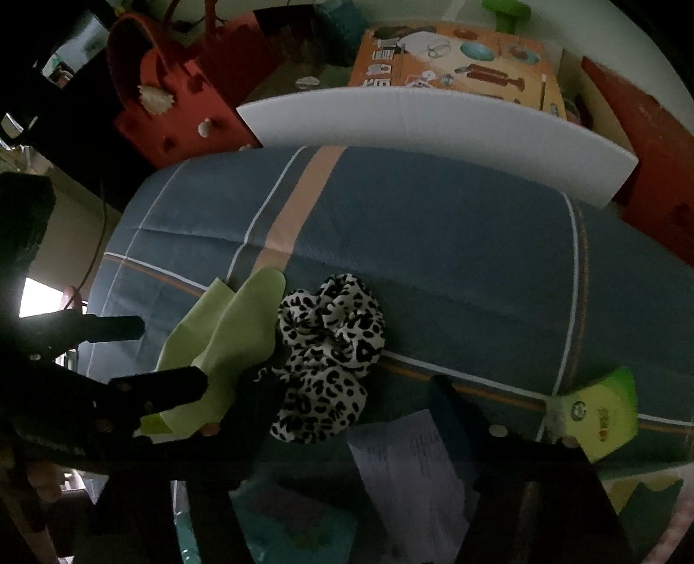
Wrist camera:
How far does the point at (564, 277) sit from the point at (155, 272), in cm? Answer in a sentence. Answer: It comes to 34.2cm.
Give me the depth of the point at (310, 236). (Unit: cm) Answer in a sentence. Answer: It's roughly 17.8cm from the lens.
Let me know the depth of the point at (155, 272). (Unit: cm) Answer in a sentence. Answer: That's 21.3cm.
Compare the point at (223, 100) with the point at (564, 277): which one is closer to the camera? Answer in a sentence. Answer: It looks like the point at (564, 277) is nearer.
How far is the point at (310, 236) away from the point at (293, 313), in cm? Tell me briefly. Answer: Somewhere around 6.3cm.
